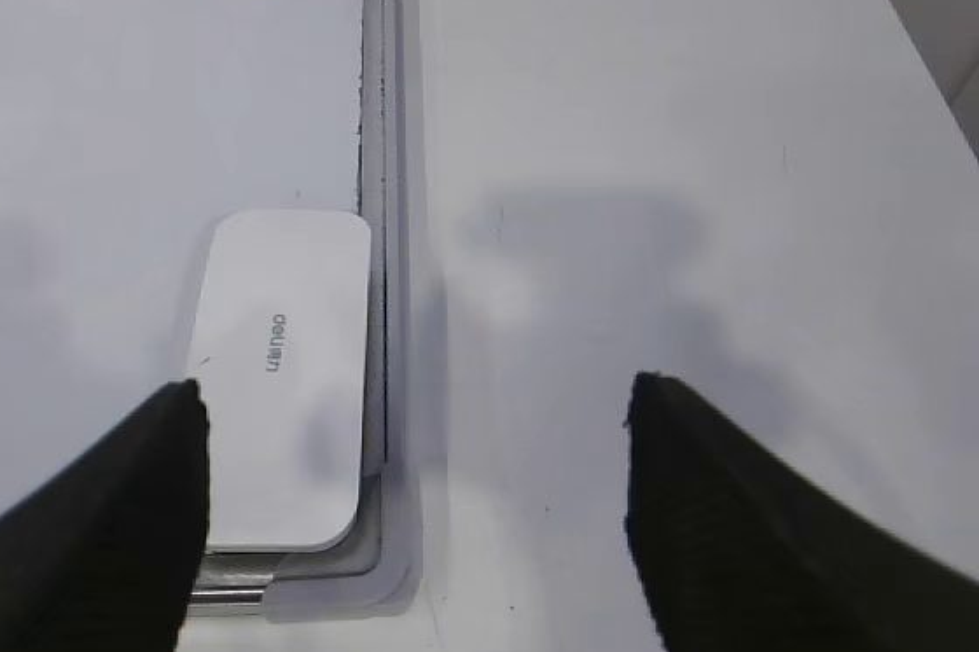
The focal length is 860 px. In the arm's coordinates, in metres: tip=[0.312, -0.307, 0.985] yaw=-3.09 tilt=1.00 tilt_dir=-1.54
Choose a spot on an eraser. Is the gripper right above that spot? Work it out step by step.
Eraser: pixel (284, 373)
Going straight down, the gripper lands at: (391, 643)
Error right in the image ≈ -0.036 m
Error up in the image ≈ 0.078 m
Image right, in the arm's axes = (cos(yaw), sin(yaw)) = (cos(-3.09), sin(-3.09)) = (-0.999, -0.052)
Image up, in the arm's axes = (-sin(yaw), cos(yaw)) = (0.052, -0.999)
Move = error right · image right + error up · image up = -0.036 · (-0.999, -0.052) + 0.078 · (0.052, -0.999) = (0.040, -0.076) m
New position = tip + move = (0.312, -0.307) + (0.040, -0.076) = (0.352, -0.383) m
Length of the move = √(0.040² + (-0.076)²) = 0.086 m
Lined up (within 0.02 m)? 0.086 ≥ 0.02, so no
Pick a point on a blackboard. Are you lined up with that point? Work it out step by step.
Blackboard: pixel (72, 76)
Going straight down, the gripper lands at: (391, 643)
Error right in the image ≈ -0.156 m
Error up in the image ≈ 0.259 m
Image right, in the arm's axes = (cos(yaw), sin(yaw)) = (cos(-3.09), sin(-3.09)) = (-0.999, -0.052)
Image up, in the arm's axes = (-sin(yaw), cos(yaw)) = (0.052, -0.999)
Move = error right · image right + error up · image up = -0.156 · (-0.999, -0.052) + 0.259 · (0.052, -0.999) = (0.169, -0.251) m
New position = tip + move = (0.312, -0.307) + (0.169, -0.251) = (0.481, -0.558) m
Length of the move = √(0.169² + (-0.251)²) = 0.303 m
Lined up (within 0.02 m)? 0.303 ≥ 0.02, so no
